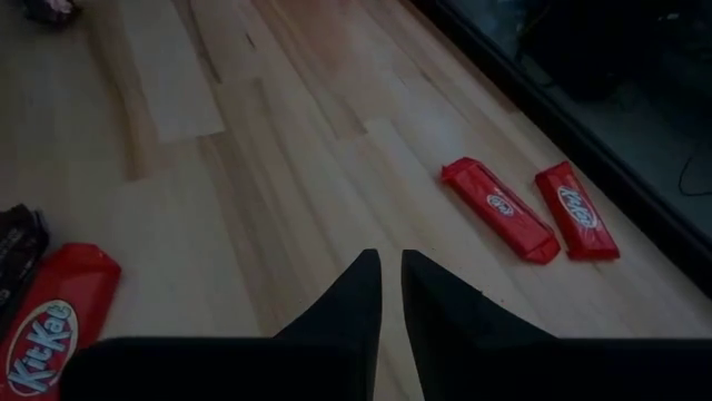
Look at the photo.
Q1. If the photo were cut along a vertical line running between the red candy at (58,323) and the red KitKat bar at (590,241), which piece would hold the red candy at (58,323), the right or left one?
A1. Left

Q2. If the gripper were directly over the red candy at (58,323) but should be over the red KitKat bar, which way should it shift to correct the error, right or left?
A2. Right

